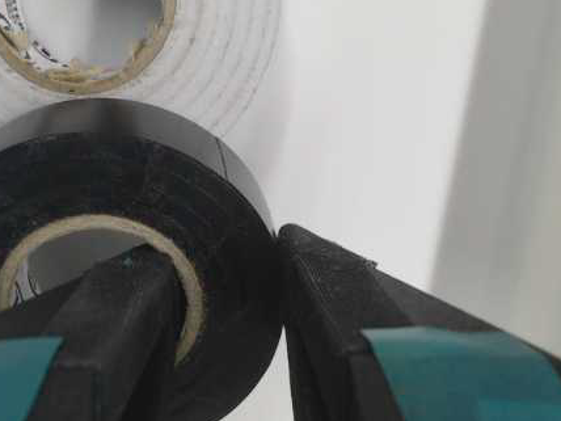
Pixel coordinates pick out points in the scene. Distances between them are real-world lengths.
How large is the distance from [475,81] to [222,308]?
76 millimetres

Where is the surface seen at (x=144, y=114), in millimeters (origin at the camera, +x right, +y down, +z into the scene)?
(-23, -16, 142)

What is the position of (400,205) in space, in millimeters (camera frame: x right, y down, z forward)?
(26, -1, 183)

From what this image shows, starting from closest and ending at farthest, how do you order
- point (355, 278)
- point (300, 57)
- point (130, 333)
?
point (130, 333) → point (355, 278) → point (300, 57)

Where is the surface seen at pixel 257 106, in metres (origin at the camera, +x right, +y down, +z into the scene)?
(-0.005, -0.022, 0.177)

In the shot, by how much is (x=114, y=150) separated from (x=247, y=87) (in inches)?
1.44

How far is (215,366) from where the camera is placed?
145mm

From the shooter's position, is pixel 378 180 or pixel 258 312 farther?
pixel 378 180

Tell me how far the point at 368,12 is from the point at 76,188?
0.076 metres

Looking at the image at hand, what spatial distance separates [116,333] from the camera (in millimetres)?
98

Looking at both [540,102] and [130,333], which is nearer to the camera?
[130,333]

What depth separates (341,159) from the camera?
0.181 meters

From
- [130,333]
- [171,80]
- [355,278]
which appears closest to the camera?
[130,333]

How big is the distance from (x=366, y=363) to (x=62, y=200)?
6.2 cm

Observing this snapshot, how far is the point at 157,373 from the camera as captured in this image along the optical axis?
129 mm

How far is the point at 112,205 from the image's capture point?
0.431 ft

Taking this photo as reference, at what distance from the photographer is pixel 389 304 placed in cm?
11.6

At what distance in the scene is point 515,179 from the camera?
0.182 metres

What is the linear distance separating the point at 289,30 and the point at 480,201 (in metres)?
0.055

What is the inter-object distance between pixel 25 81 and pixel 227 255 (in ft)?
0.174

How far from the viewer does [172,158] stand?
12.9cm

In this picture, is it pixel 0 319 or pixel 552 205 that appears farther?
pixel 552 205

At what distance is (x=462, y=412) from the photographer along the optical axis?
8.4 centimetres
